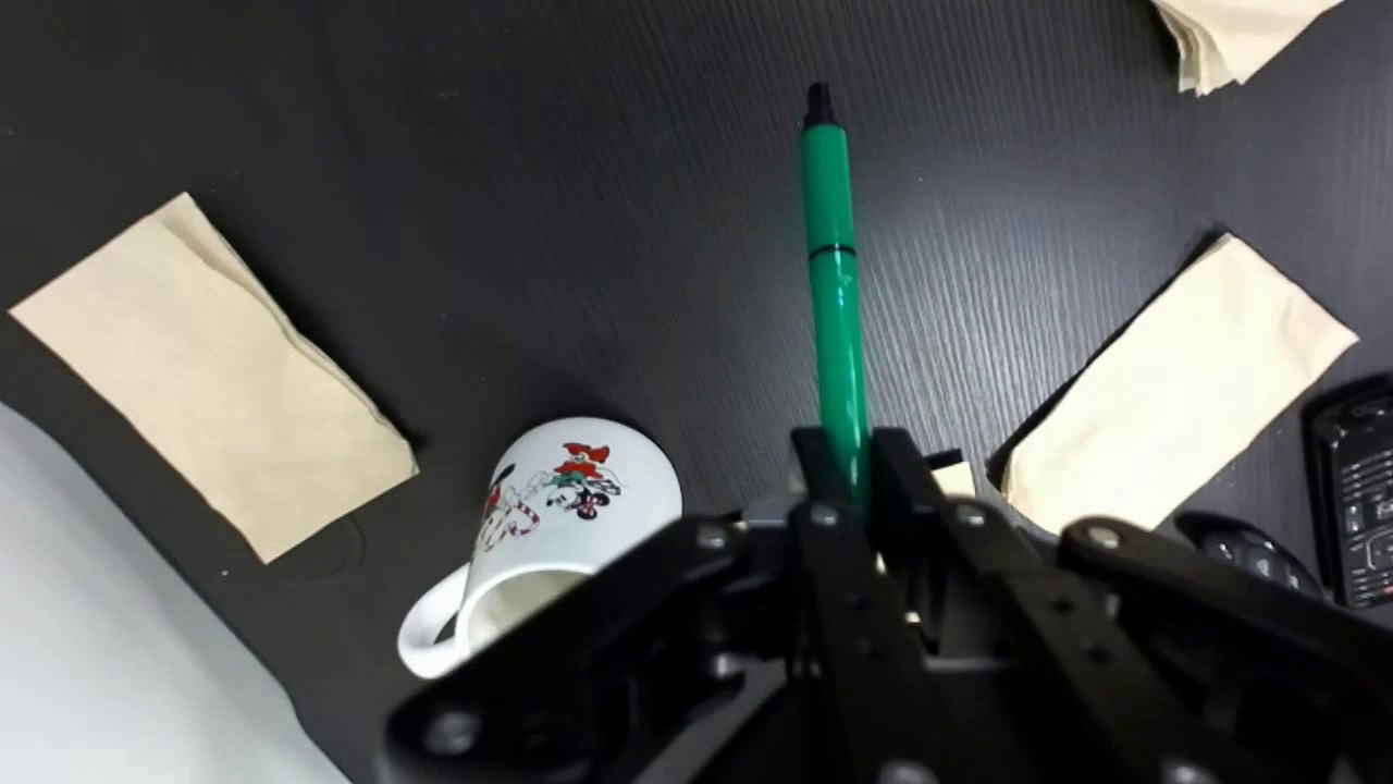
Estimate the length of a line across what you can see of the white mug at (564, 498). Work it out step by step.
Physical size ≈ 14.2 cm
Endpoints: (419, 597), (651, 441)
Size in pixels = √((651 - 419)² + (597 - 441)²) = 280 px
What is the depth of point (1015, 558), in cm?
11.4
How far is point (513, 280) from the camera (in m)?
0.374
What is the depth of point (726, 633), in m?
0.121
